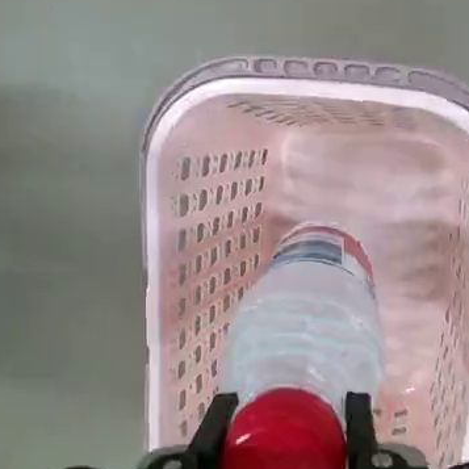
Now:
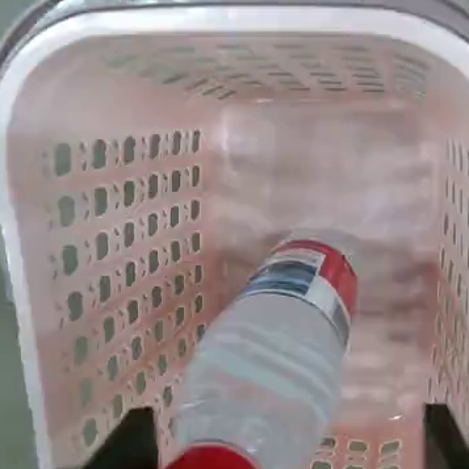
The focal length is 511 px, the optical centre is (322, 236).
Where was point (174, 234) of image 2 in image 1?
[243, 228]
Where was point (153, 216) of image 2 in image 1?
[231, 213]
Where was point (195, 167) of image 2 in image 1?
[261, 177]
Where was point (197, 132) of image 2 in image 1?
[266, 149]
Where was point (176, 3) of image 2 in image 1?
[286, 76]
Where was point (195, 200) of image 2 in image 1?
[259, 202]
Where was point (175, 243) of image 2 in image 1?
[243, 235]
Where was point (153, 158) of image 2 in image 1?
[236, 169]
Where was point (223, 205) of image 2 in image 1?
[279, 207]
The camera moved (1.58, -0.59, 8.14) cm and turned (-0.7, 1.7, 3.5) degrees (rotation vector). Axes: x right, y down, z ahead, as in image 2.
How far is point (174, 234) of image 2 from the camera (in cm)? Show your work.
Same point in image 1: (243, 228)
Lens distortion: small
With the camera's turn undone = (243, 228) rotated by (0.7, -1.7, -3.5) degrees = (227, 227)
Shift in x = 227 - 174 = 53 px
Pixels from centre = 227 - 322 = -95 px
Depth = (focal length * move right - pixels from centre * move ahead) / shift = (511 * 1.58 - (-95) * 8.14) / 53 = (807.38 - (-773.3)) / 53 = 1580.68 / 53 = 29.8 cm
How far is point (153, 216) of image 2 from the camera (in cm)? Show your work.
Same point in image 1: (231, 213)
Lens distortion: small
With the camera's turn undone = (231, 213) rotated by (0.7, -1.7, -3.5) degrees = (214, 213)
Shift in x = 214 - 153 = 61 px
Pixels from centre = 214 - 322 = -108 px
Depth = (focal length * move right - pixels from centre * move ahead) / shift = (511 * 1.58 - (-108) * 8.14) / 61 = (807.38 - (-879.12)) / 61 = 1686.5 / 61 = 27.6 cm
